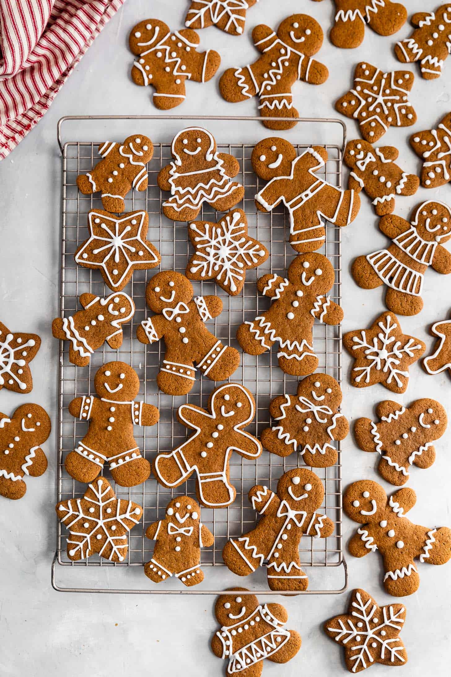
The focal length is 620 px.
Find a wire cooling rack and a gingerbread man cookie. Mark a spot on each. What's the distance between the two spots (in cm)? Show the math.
Wire cooling rack: at (153, 356), depth: about 56.0 cm
Gingerbread man cookie: at (111, 428), depth: about 54.1 cm
Gap across the image: about 7.1 cm
Depth gap = 56.0 - 54.1 = 1.9 cm
Distance = sqrt(gap across the image^2 + depth gap^2) = sqrt(7.1^2 + 1.9^2) = 7.3 cm
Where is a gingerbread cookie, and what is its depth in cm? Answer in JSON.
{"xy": [185, 334], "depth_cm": 54.2}
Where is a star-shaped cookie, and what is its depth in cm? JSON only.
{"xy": [98, 523], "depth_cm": 54.0}
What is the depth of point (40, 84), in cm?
54.5
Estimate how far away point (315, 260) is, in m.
0.549
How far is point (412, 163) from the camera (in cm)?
57.5
